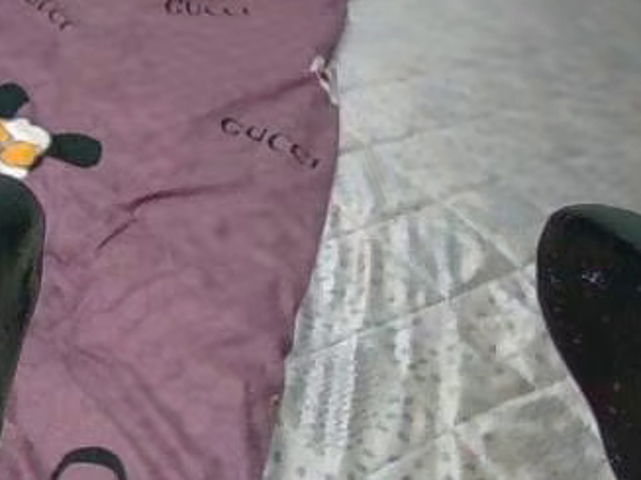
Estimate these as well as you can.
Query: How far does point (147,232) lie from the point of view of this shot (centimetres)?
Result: It's 60.2 cm away.
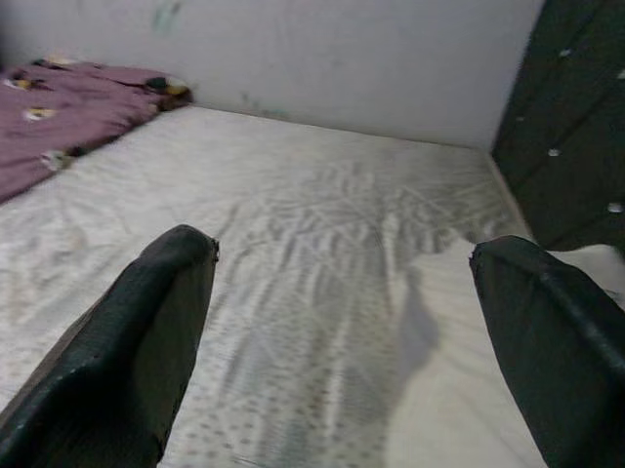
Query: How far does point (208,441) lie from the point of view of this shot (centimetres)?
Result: It's 44.5 cm away.
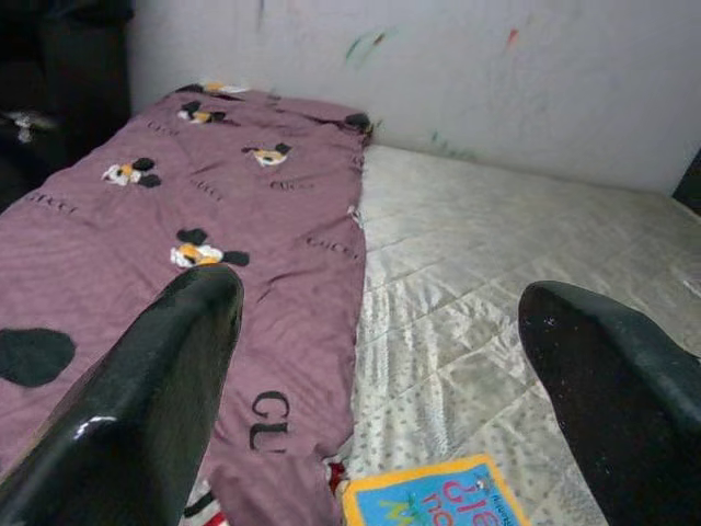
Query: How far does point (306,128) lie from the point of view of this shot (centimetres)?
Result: It's 128.7 cm away.
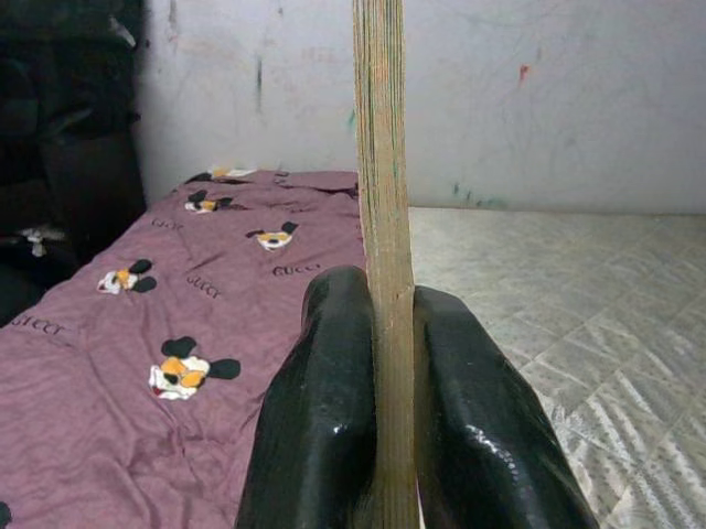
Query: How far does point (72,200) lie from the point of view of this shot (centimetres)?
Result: It's 109.6 cm away.
